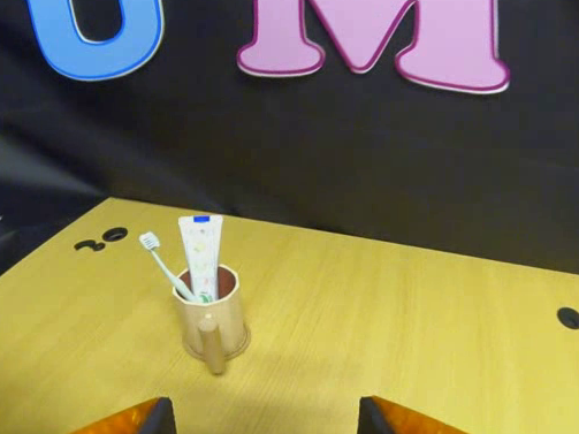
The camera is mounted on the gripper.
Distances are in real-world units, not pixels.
straight-line distance point column 391, row 159 to point column 312, row 84 = 17.4cm
distance between point column 54, row 296 and point column 129, row 324 = 17.1cm
point column 464, row 78 camera range = 42.4cm
point column 496, row 189 → point column 464, row 78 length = 20.8cm
point column 496, row 189 z distance from camera = 52.2cm
distance camera to point column 391, row 159 = 54.6cm
